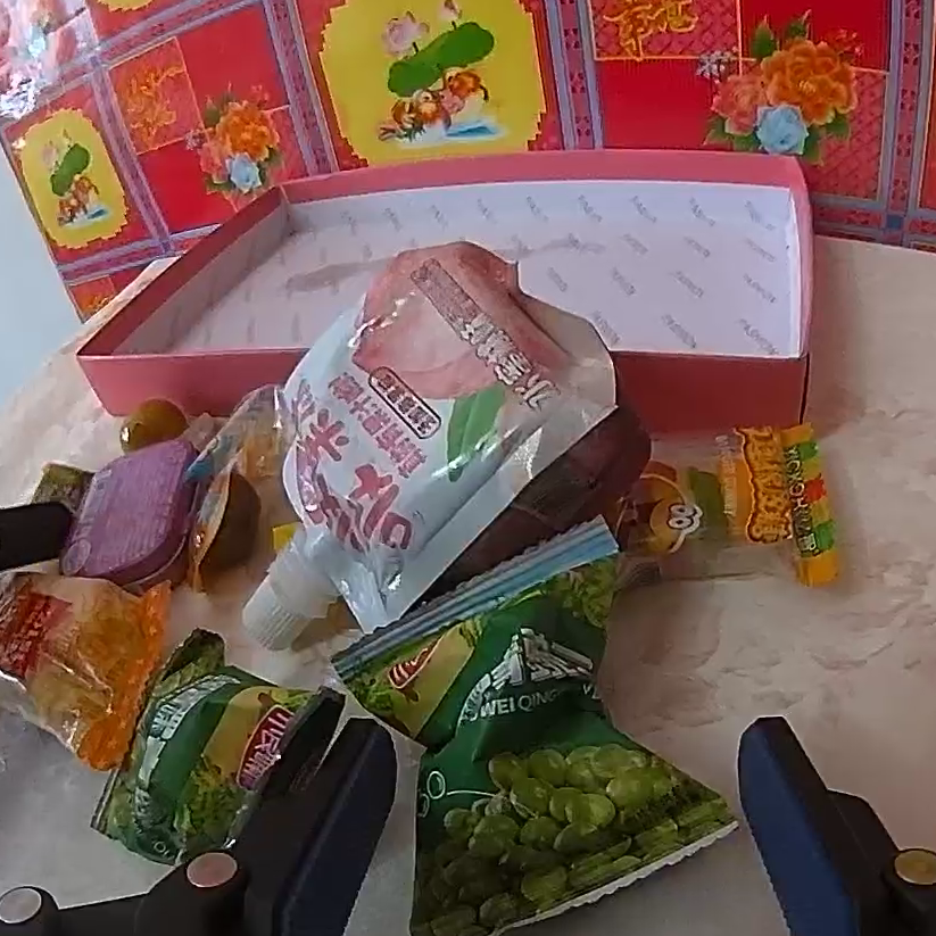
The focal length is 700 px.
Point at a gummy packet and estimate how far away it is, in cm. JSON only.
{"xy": [736, 502], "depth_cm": 15.0}
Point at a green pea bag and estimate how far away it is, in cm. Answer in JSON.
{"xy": [546, 810], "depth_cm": 10.6}
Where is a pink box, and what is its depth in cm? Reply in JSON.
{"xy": [685, 256], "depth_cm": 26.8}
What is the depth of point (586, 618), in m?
0.127
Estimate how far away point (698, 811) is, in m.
0.107
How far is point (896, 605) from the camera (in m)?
0.151
